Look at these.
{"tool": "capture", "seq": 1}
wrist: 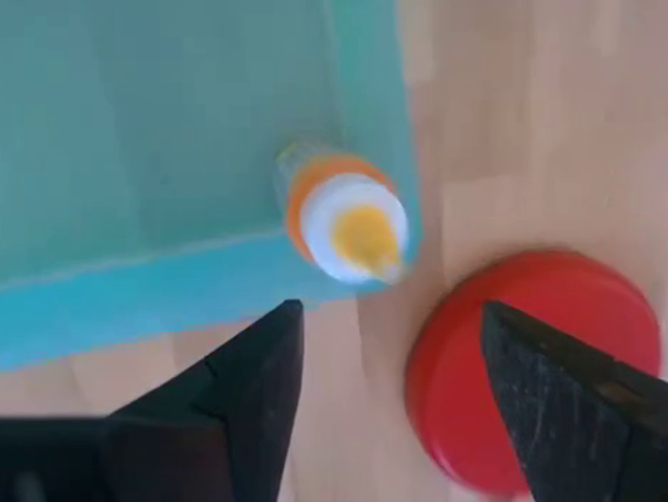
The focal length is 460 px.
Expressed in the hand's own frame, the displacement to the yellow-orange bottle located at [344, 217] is 9 mm left, 21 mm up and 16 mm forward.
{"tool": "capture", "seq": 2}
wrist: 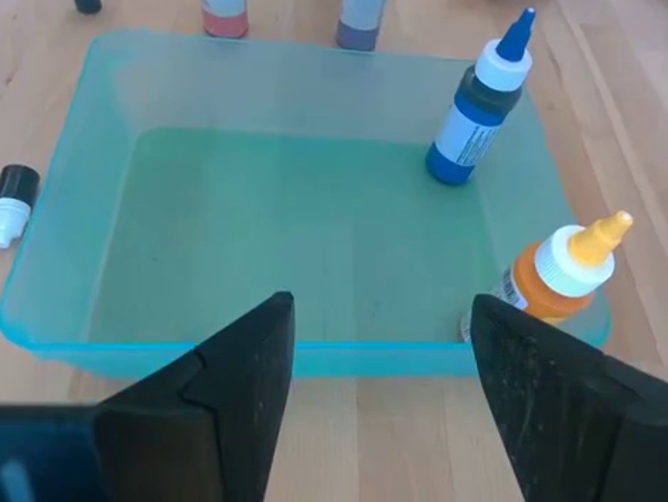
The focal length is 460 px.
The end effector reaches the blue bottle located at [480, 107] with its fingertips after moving 70 mm right, 37 mm up and 181 mm forward.
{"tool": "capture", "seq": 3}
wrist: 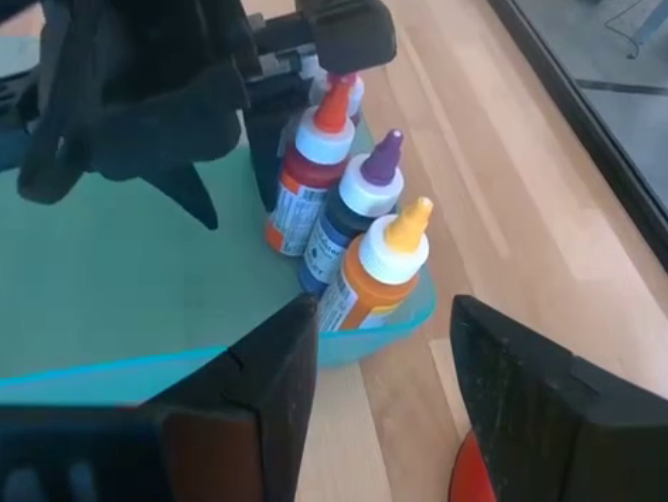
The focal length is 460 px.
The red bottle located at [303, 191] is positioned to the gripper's left.
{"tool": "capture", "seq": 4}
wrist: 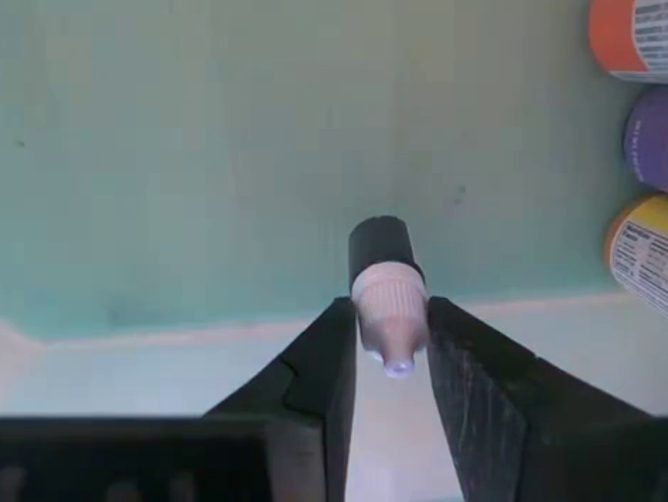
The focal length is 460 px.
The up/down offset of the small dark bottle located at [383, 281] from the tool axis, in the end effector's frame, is 12 mm up.
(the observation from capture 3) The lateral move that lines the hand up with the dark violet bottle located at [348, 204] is 7 mm left.
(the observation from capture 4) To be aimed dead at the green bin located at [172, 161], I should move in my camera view up.
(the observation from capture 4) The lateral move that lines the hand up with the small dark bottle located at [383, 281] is 1 mm left.
